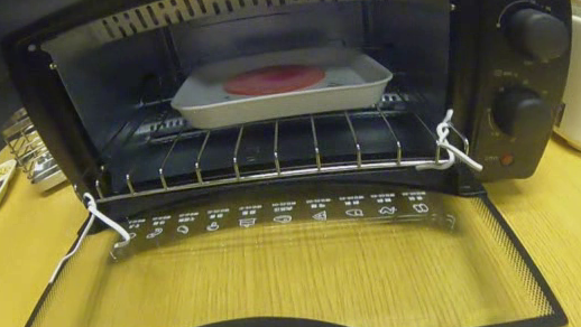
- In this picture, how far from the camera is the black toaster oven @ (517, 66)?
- It's 169 millimeters away.
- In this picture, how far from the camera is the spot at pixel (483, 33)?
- It's 160 millimeters away.
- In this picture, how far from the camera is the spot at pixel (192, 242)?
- It's 216 millimeters away.
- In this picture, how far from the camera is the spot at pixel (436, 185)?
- It's 226 millimeters away.
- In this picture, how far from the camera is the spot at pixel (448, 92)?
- It's 193 millimeters away.
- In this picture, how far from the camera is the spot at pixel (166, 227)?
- It's 230 millimeters away.
